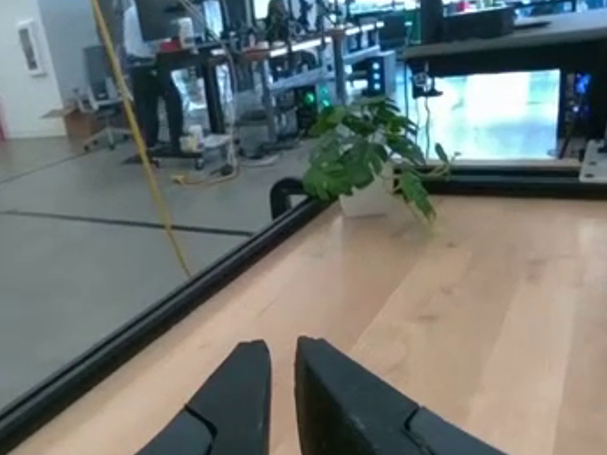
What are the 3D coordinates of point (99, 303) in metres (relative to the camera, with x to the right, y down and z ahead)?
(-0.784, 0.290, 2.095)

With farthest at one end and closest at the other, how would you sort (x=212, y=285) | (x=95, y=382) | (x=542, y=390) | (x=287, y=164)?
(x=287, y=164) > (x=212, y=285) > (x=95, y=382) > (x=542, y=390)

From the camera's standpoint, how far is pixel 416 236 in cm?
62.6

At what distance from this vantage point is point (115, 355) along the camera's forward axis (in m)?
0.432

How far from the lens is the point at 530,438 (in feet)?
1.089

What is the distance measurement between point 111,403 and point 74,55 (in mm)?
5093

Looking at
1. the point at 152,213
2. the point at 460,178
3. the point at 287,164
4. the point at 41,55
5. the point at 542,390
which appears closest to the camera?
the point at 542,390

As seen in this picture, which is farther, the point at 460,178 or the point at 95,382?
the point at 460,178

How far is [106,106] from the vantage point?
15.949 feet

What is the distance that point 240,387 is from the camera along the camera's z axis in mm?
81

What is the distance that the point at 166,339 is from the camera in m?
0.468

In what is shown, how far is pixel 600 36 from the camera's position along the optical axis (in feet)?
3.490

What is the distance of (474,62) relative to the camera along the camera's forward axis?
1.197m

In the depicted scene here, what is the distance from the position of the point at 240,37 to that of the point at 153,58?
0.608 metres

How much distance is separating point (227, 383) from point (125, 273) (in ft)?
7.859

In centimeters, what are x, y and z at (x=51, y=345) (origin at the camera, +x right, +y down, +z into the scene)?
(-85.3, 39.9, 181.9)

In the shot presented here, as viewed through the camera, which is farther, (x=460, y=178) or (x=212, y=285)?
(x=460, y=178)

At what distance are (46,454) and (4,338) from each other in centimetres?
181.7

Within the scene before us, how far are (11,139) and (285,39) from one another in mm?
2768

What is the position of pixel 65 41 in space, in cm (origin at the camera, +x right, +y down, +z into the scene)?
(-206.0, -162.3, 476.2)

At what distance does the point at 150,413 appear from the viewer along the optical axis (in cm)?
37.7

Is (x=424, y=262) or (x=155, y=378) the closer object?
(x=155, y=378)

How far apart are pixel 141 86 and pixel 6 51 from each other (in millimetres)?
1551
